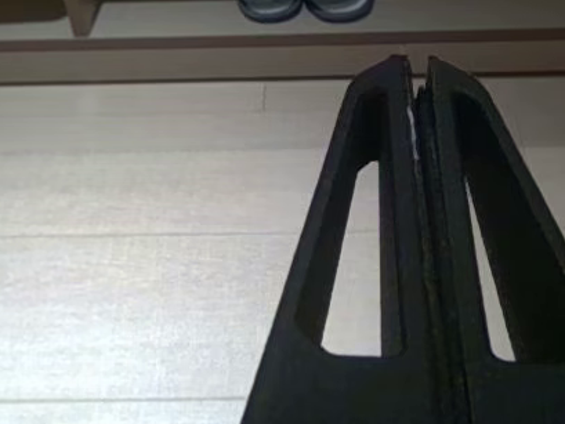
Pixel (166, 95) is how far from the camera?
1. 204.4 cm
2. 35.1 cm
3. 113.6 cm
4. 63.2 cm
3.

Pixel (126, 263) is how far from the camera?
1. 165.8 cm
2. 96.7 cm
2.

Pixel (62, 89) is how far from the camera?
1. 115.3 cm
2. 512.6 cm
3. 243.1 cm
1.

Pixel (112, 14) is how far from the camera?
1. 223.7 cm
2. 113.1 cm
2.

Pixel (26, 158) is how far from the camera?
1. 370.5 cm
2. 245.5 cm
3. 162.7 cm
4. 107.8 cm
4.

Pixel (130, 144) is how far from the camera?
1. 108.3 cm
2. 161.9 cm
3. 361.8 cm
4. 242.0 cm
1.

